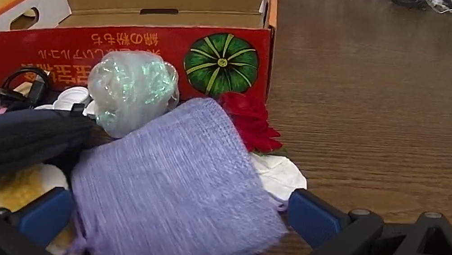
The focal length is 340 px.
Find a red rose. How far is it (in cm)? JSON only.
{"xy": [248, 112], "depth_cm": 22.4}
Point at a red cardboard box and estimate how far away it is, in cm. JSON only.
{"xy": [196, 4], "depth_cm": 46.8}
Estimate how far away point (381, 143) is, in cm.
22.8
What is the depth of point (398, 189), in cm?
18.9
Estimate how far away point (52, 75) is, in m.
0.308
